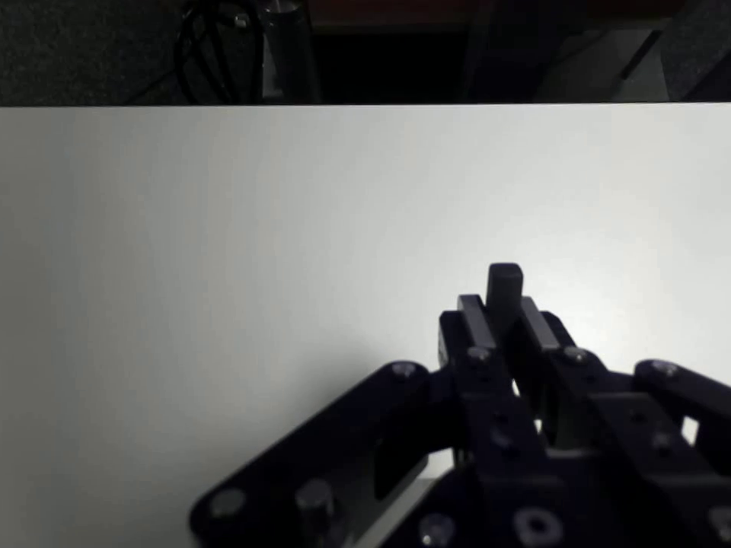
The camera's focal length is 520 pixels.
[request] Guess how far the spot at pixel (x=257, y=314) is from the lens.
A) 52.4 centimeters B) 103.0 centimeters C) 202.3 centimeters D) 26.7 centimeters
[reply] D
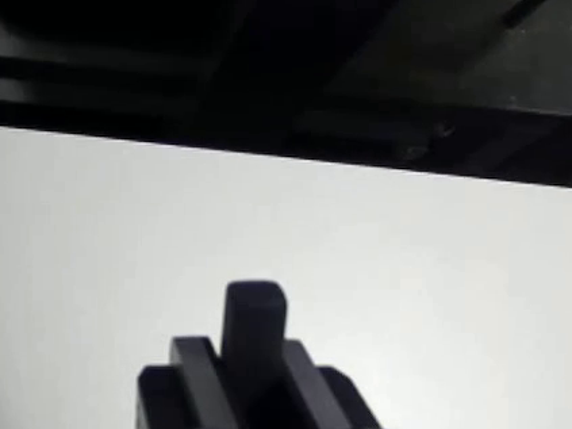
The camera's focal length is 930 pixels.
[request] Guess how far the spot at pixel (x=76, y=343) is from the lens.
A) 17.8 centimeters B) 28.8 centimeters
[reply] B
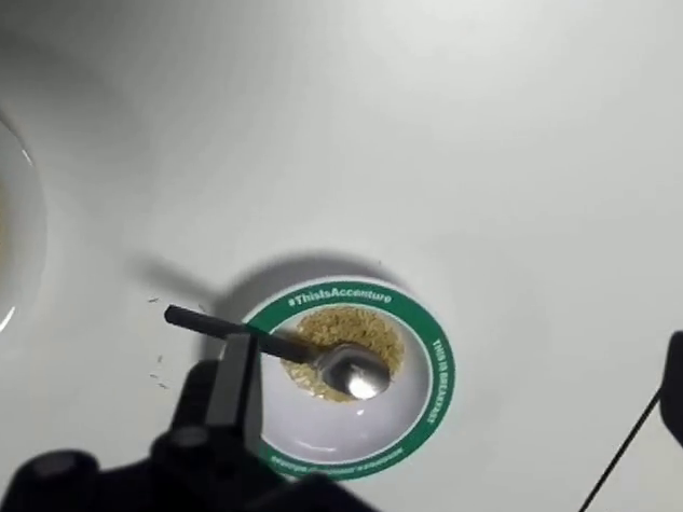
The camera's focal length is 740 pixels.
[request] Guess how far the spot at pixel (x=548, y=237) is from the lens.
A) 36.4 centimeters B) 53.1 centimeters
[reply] B
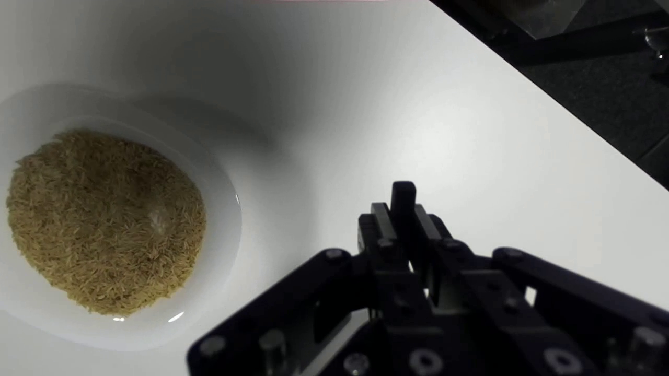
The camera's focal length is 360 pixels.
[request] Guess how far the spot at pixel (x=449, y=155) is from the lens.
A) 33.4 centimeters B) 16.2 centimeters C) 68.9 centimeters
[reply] A
